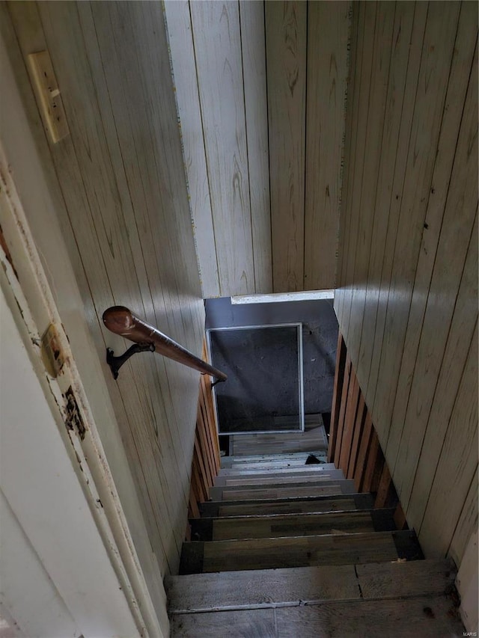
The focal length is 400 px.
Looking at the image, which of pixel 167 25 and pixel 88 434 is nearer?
pixel 88 434

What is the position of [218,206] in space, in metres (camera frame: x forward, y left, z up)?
(2.40, 0.13, 0.68)

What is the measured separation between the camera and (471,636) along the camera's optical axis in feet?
3.41

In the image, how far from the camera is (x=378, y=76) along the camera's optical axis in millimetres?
1477

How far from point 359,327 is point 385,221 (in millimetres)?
838

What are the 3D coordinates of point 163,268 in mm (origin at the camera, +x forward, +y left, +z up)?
(1588, 301, 202)

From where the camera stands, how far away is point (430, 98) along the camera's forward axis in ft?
3.52

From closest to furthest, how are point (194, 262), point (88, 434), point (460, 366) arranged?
point (88, 434)
point (460, 366)
point (194, 262)

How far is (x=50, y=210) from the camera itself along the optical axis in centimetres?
60

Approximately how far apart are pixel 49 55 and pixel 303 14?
1589mm

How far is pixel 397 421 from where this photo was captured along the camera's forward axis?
5.21ft

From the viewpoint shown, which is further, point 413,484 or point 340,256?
point 340,256

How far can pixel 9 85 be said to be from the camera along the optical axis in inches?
20.1

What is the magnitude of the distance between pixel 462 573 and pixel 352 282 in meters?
1.49

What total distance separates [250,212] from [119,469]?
1.89 meters

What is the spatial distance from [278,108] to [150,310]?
1.35 meters

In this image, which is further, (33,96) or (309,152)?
(309,152)

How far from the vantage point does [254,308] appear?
13.5 feet

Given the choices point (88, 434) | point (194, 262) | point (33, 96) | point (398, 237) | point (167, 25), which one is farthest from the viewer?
point (194, 262)

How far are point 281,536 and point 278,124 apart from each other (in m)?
2.04

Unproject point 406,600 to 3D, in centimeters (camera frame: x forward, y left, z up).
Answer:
(117, -49, -82)

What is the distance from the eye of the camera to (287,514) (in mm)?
1994

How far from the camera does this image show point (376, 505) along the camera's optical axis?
2.16 meters
